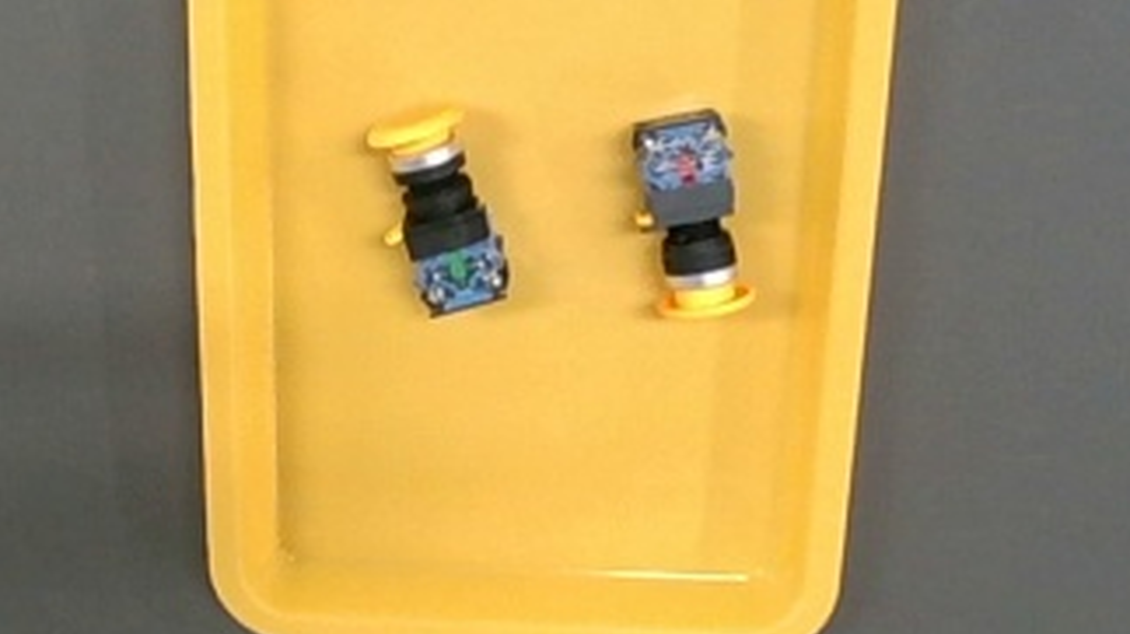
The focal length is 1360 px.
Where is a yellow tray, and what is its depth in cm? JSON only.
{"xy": [561, 471], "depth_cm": 58.3}
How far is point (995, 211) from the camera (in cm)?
54.5
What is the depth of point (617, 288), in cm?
56.0
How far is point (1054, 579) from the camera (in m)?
0.585
